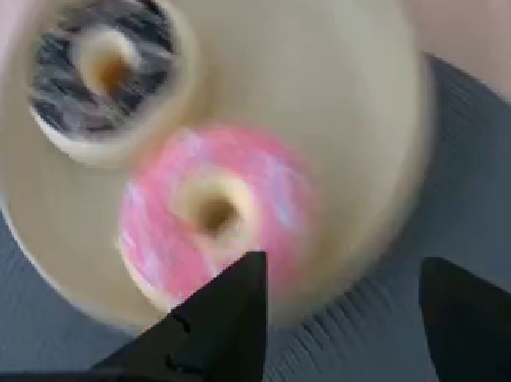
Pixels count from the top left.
After turning the picture upside down, would the pink frosted donut seen at <218, 197> end up nearer the top edge than the tiny donut seen at <115, 71>?
yes
From the camera's view, which side of the tiny donut seen at <115, 71> should you push, left or right, to slide it away from the pink frosted donut seen at <218, 197>?
right
Counting objects from the left edge of the photo, would the pink frosted donut seen at <218, 197> be counted before the tiny donut seen at <115, 71>?
no
